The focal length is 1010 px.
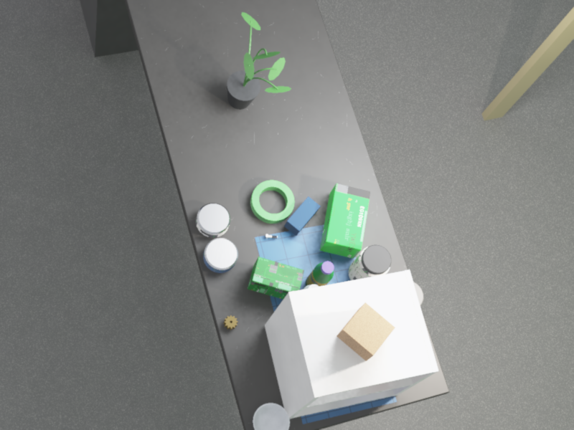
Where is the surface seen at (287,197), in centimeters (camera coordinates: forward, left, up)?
(262.9, -0.1, 4.6)

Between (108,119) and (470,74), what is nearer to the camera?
(108,119)

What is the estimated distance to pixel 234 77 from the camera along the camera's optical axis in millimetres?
2657

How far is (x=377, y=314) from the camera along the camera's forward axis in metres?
2.205

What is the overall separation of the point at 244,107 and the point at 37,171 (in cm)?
110.2

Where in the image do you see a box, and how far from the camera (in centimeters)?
(345, 221), 258.3 centimeters

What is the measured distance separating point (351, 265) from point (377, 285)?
0.308m

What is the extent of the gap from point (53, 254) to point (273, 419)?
4.193 feet

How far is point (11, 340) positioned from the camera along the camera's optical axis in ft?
10.767

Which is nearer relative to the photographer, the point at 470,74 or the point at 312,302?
the point at 312,302

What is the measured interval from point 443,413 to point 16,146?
1748 mm

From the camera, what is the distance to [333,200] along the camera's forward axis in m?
2.596

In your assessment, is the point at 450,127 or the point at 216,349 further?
the point at 450,127

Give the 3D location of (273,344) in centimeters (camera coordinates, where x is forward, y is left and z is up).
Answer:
(246.1, 3.2, -31.5)

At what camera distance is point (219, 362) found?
3393mm

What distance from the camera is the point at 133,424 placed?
3267mm

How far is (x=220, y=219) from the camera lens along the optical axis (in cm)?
256.0

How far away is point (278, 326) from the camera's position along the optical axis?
239.0cm
